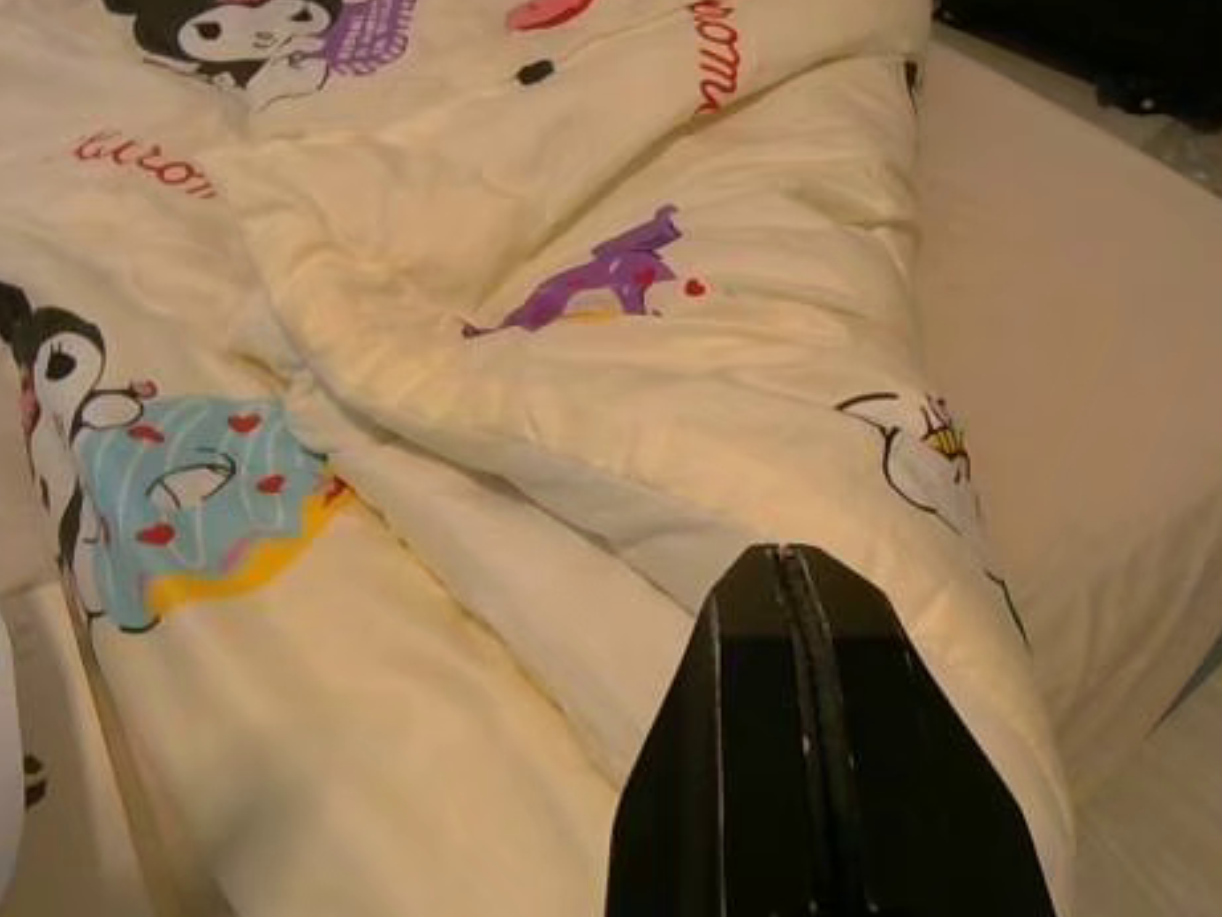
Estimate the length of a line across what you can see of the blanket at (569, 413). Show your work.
True span: about 37.4 cm
Edges: (70, 590), (908, 294)
Apparent span = sqrt((908 - 70)^2 + (590 - 294)^2) = 889 px
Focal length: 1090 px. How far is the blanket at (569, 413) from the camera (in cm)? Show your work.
Depth = focal length * true span / apparent span = 1090 * 37.4 / 889 = 45.9 cm
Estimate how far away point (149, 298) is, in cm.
53.7
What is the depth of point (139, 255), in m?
0.57
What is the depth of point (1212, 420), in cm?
53.7
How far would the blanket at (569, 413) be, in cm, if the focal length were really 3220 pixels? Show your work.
Depth = focal length * true span / apparent span = 3220 * 37.4 / 889 = 135.5 cm
